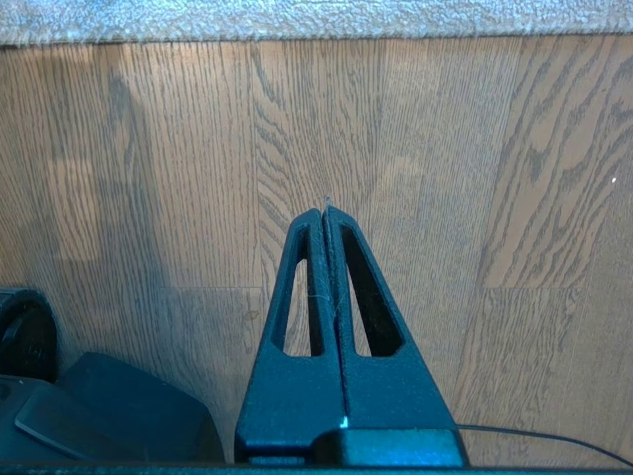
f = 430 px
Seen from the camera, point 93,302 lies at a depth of 20 in.
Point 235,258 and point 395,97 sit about 10 in from each other.
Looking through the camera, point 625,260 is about 20 in away.
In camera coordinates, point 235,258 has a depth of 19 in.
